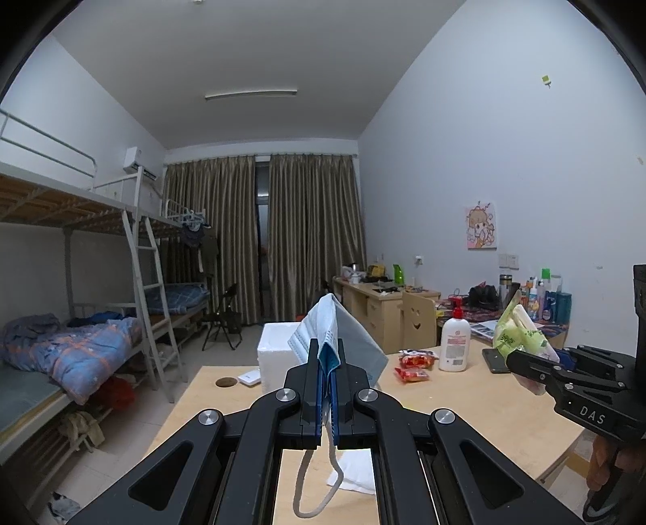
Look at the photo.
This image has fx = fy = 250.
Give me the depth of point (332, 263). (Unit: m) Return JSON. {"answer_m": 3.91}
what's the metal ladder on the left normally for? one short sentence It's used to climb up to the top bunk.
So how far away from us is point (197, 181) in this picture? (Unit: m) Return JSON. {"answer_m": 3.45}
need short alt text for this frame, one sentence A black gripper works over a wooden table in a dorm-style room with bunk beds and long curtains.
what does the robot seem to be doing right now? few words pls Picking up a face mask
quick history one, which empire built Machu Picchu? The Inca Empire
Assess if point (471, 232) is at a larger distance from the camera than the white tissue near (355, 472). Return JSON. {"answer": true}
